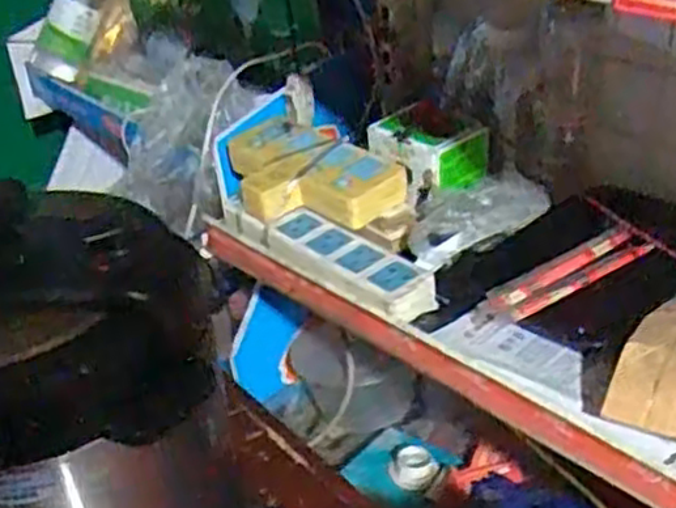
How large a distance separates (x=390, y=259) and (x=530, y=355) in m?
0.147

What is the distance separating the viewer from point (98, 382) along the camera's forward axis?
0.547 metres

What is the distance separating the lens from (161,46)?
1.112 m

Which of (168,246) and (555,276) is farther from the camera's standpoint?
(555,276)

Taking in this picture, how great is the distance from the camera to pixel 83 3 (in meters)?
1.180

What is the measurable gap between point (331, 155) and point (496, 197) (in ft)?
0.536

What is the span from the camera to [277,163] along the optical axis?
2.705ft

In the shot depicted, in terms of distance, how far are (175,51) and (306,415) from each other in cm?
50.8

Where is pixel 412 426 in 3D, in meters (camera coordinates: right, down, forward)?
(0.093, 0.214, 1.060)

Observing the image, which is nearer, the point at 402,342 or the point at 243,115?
the point at 402,342

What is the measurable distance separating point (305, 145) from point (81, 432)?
39.8cm

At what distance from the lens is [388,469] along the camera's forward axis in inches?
37.97

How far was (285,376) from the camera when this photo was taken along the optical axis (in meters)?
1.101

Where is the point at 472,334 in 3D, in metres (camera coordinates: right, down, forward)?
(0.111, 0.066, 0.701)

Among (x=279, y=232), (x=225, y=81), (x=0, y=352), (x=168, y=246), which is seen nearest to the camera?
(x=0, y=352)

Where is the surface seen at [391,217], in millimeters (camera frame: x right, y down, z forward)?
(50, -33, 792)

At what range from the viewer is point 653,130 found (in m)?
0.820

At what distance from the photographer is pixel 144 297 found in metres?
0.576

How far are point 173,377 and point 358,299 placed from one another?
8.29 inches

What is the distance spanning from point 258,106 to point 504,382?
1.523ft

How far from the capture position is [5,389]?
53.5 centimetres

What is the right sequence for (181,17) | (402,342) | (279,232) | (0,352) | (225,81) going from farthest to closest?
1. (181,17)
2. (225,81)
3. (279,232)
4. (402,342)
5. (0,352)

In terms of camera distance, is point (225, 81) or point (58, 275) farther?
point (225, 81)
